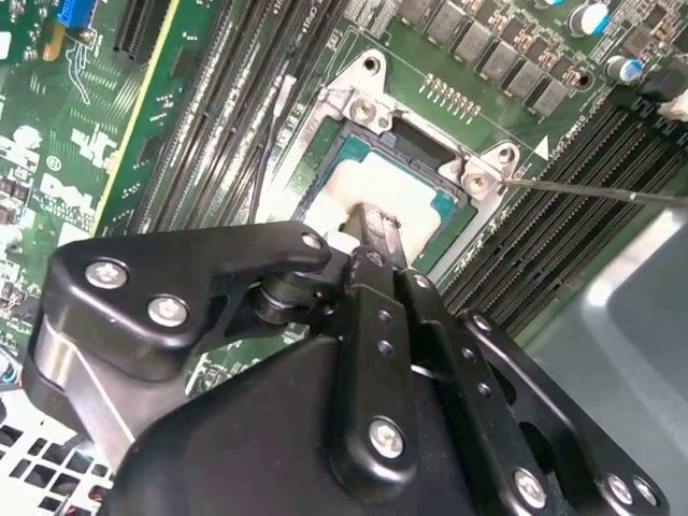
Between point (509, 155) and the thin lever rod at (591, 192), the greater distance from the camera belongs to point (509, 155).
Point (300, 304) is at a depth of 0.111 metres.
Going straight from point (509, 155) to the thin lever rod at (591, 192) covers 0.039 metres.
